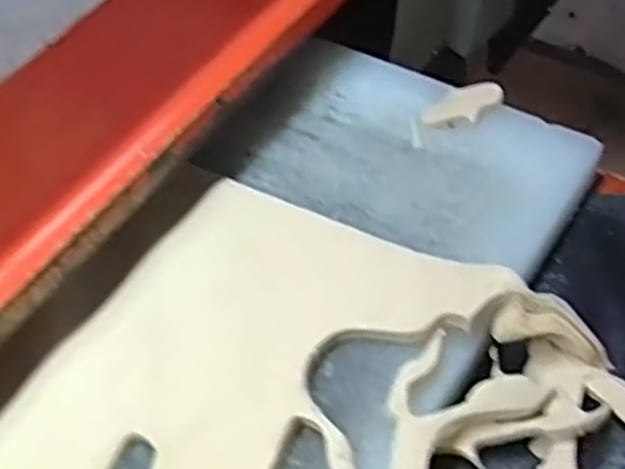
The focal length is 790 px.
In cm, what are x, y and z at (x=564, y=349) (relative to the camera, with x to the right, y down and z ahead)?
(17.2, 7.8, 52.7)

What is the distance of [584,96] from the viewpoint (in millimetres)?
2072

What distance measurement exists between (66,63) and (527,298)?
32.3cm

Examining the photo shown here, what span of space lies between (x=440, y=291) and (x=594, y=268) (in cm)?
14.3

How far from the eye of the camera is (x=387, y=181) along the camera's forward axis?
0.613m

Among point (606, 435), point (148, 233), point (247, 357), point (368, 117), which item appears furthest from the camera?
point (368, 117)

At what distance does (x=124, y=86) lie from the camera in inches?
21.30

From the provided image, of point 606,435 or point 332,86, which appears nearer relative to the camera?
point 606,435

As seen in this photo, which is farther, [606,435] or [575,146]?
[575,146]

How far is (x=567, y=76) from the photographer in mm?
2050

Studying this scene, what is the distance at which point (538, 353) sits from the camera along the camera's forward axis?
53.5 centimetres

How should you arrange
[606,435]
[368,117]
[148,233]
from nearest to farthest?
[606,435] → [148,233] → [368,117]

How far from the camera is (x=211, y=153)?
25.40 inches

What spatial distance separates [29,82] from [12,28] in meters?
0.058

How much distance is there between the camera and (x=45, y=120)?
51.0cm

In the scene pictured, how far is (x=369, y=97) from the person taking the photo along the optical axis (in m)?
0.667

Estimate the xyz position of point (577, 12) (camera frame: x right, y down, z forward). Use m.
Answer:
(0.643, -0.538, 1.854)

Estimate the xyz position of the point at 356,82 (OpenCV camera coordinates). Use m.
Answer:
(0.040, -0.132, 0.683)

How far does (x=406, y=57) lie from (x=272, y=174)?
0.287 meters

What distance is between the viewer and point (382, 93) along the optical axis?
0.667 meters

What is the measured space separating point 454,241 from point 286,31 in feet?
0.664

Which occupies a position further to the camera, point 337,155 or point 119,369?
point 337,155

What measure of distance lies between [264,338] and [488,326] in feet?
0.487
